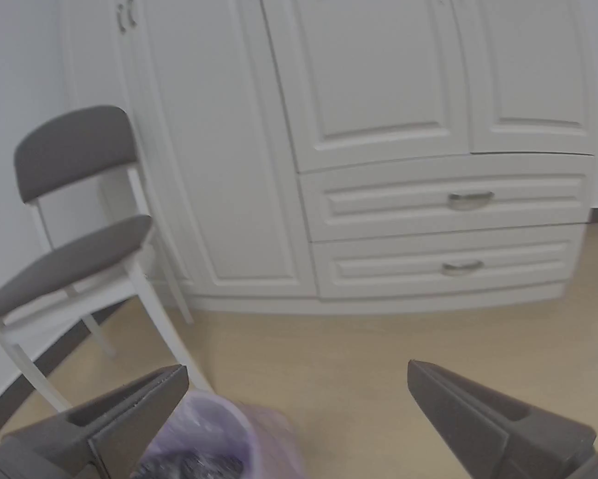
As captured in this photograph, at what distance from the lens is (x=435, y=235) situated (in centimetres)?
53.5

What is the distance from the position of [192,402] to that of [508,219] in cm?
73.9

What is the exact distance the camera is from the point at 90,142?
507 mm

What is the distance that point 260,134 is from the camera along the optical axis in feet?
1.76

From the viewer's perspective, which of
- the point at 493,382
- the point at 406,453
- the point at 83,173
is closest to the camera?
the point at 406,453

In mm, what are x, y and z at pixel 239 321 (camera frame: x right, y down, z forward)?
(-202, 283, 782)

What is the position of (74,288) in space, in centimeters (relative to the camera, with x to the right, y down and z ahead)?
(-38.4, 8.0, 30.6)

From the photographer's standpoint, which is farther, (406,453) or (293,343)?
(293,343)

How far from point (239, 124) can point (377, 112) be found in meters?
0.32

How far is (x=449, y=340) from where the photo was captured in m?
0.54

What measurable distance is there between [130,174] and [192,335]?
562 millimetres

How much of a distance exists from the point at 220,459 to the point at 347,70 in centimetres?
73.3

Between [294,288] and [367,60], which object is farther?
[294,288]

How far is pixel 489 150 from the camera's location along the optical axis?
0.43 meters

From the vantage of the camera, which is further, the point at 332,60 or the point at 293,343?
the point at 293,343

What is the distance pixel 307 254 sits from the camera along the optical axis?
25.43 inches

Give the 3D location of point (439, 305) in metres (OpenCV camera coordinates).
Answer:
(0.412, 0.188, 0.626)

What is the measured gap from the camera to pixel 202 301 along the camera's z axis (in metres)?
0.85

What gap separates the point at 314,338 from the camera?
661 mm

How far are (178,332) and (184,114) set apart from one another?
0.72 m

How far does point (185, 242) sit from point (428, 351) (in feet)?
2.56

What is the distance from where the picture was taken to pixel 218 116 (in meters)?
0.54

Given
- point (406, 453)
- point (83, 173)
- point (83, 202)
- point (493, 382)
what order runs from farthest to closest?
point (83, 202)
point (83, 173)
point (493, 382)
point (406, 453)
